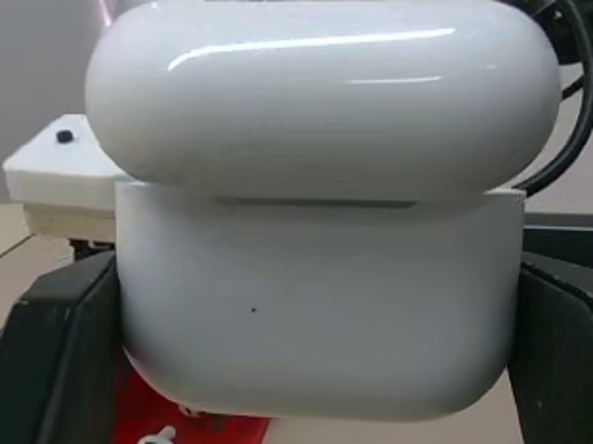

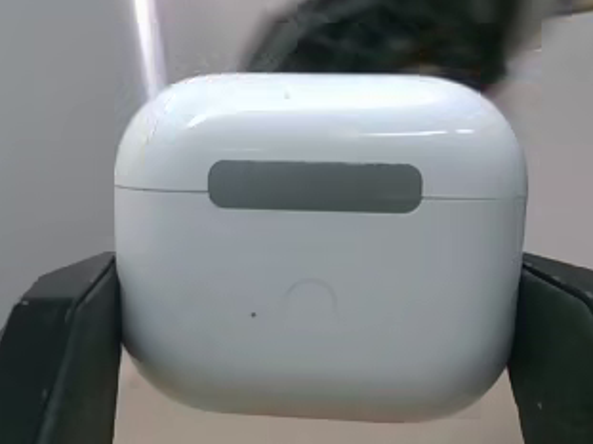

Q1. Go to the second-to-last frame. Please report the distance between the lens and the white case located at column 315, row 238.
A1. Somewhere near 8.9 cm.

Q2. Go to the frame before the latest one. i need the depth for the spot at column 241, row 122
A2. The depth is 7.8 cm.

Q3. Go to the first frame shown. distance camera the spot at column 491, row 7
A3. It's about 8.2 cm away.

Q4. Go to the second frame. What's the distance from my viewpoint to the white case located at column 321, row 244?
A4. Roughly 9.0 cm from the viewpoint.

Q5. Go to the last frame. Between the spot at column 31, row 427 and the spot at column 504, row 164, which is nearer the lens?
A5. It's the spot at column 31, row 427.

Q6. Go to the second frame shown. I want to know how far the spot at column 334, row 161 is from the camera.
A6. The spot at column 334, row 161 sits about 8.8 cm away.

